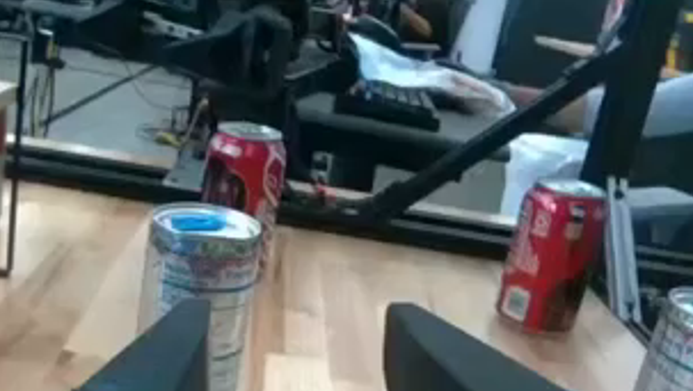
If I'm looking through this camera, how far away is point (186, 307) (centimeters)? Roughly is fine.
It's roughly 10cm from the lens.
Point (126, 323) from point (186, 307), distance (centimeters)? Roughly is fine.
Roughly 43cm.
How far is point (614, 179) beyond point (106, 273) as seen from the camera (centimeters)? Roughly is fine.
21cm, approximately.
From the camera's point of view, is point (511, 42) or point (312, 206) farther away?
The farther one is point (511, 42).
